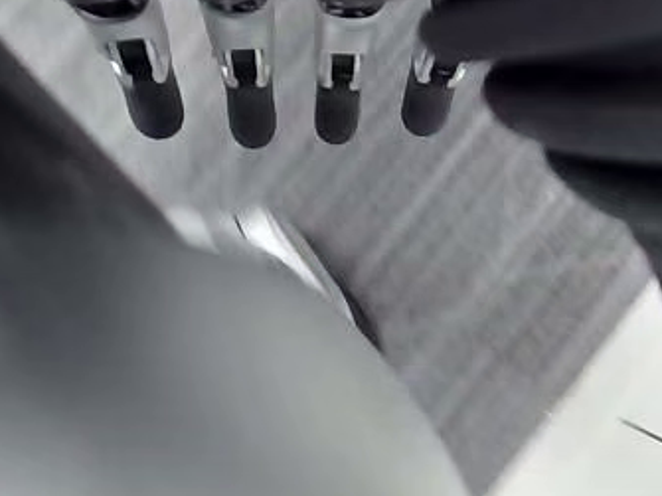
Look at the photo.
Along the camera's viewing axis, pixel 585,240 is sixty-seven centimetres out.
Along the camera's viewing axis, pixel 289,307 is fourteen centimetres out.
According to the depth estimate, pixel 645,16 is six centimetres from the camera.
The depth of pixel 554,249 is sixty-six centimetres.
